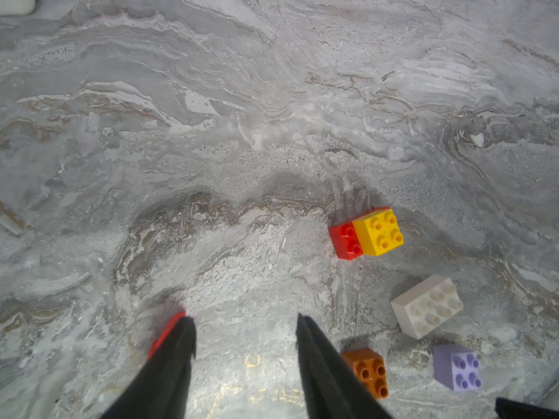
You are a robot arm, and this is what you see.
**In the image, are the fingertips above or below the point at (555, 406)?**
above

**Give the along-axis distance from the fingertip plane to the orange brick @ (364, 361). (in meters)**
0.065 m

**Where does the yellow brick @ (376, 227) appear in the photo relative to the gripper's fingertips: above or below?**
above

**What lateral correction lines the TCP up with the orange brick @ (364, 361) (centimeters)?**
10.8 cm to the right

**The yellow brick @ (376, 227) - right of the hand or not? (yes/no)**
yes

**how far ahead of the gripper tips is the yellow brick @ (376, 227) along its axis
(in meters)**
0.119 m

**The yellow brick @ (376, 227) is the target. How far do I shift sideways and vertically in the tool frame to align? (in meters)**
0.120 m to the right, 0.032 m down

